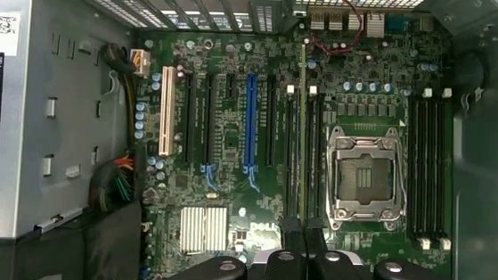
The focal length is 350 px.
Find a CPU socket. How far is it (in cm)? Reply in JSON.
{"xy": [365, 183], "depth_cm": 35.2}
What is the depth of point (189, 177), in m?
0.349
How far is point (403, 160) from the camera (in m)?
0.356
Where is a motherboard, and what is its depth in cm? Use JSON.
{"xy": [264, 129], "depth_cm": 35.4}
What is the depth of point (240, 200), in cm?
34.9
